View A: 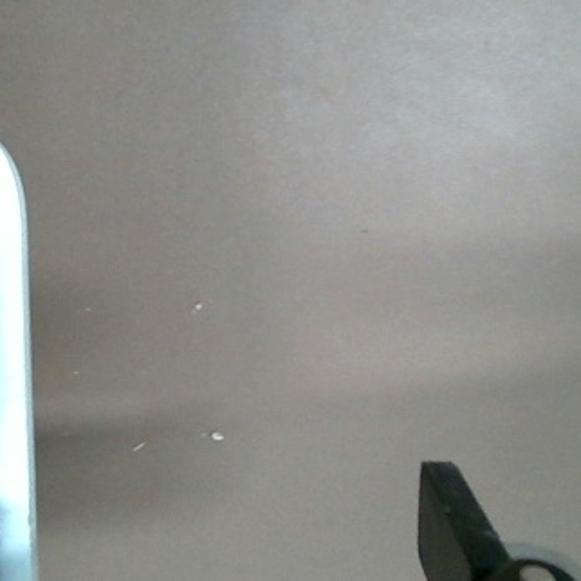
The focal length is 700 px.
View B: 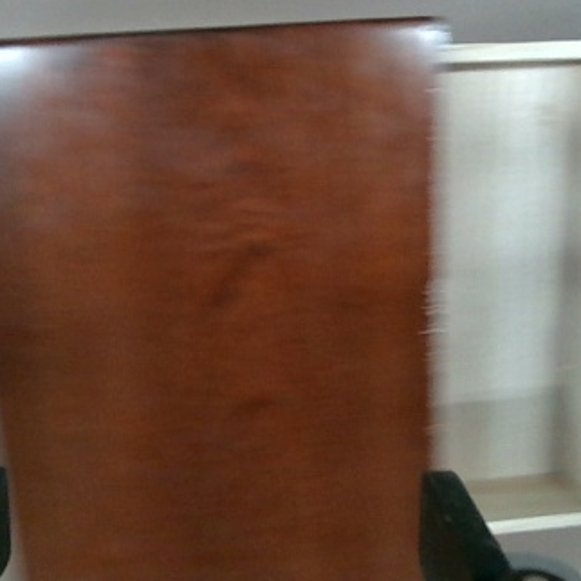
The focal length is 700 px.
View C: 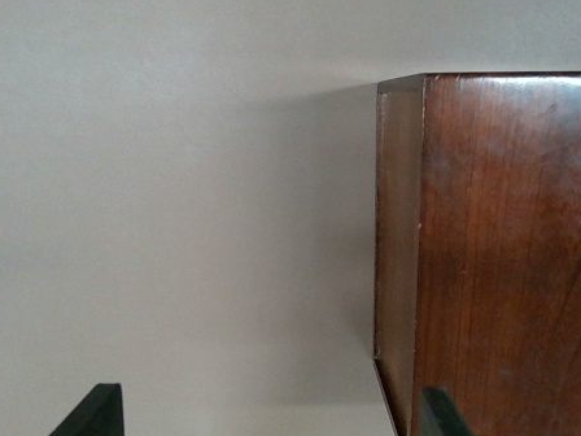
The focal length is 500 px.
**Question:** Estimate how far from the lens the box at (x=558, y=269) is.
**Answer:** Somewhere near 399mm.

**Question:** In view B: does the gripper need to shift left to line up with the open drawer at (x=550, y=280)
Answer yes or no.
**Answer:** No.

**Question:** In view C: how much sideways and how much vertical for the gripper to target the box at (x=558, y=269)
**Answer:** Correction is 214mm to the right and 4mm up.

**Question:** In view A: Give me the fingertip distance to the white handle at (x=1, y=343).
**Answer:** Looks like 69mm.

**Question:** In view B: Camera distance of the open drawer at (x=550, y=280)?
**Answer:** That's 500mm.

